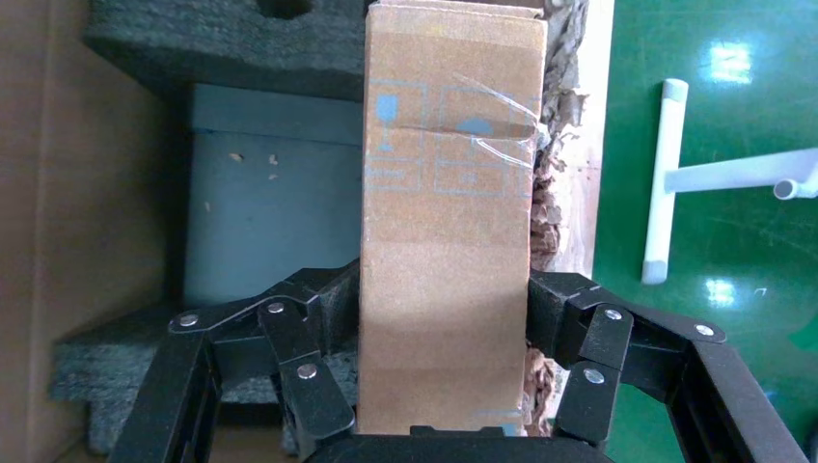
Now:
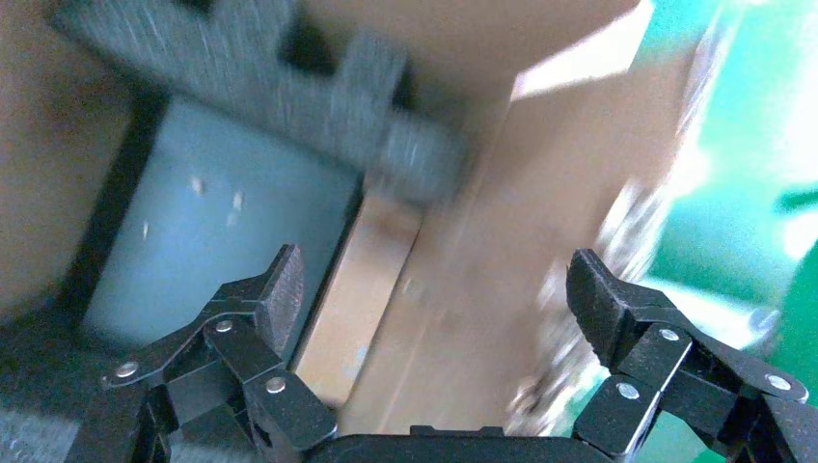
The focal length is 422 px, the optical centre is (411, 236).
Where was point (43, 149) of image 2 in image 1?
[111, 149]
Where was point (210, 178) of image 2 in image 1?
[245, 147]
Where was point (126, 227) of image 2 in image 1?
[192, 208]
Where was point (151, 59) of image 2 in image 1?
[164, 41]
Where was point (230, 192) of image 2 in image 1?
[264, 155]
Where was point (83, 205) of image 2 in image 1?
[154, 198]
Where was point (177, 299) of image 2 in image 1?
[250, 258]
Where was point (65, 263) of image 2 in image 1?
[155, 250]
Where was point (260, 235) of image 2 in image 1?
[300, 183]
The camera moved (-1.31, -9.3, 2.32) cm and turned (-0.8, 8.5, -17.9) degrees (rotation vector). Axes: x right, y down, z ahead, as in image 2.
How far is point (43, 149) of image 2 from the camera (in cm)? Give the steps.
Match in image 1: (111, 149)
Lens distortion: small
Without the rotation = (111, 149) rotated by (0.8, -8.5, 17.9) degrees = (54, 22)
Parallax in y = 22 - 149 = -127 px
Pixels from centre = 22 - 236 = -214 px
Depth = (focal length * move down - pixels from centre * move ahead) / parallax = (422 * (-9.3) - (-214) * 2.32) / (-127) = (-3924.6 - (-496.48)) / (-127) = -3428.12 / (-127) = 27.0 cm
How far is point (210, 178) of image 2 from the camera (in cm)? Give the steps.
Match in image 1: (245, 147)
Lens distortion: small
Without the rotation = (245, 147) rotated by (0.8, -8.5, 17.9) degrees = (208, 74)
Parallax in y = 74 - 178 = -104 px
Pixels from centre = 74 - 236 = -162 px
Depth = (focal length * move down - pixels from centre * move ahead) / parallax = (422 * (-9.3) - (-162) * 2.32) / (-104) = (-3924.6 - (-375.84)) / (-104) = -3548.76 / (-104) = 34.1 cm
